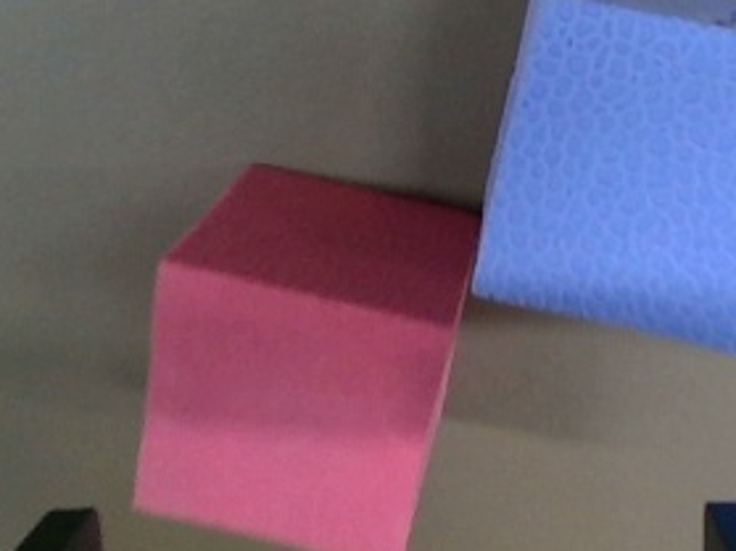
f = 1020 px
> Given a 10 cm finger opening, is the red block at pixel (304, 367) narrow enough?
Yes
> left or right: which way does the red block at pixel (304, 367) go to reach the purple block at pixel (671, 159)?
Right
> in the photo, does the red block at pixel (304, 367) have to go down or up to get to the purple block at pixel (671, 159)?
Up
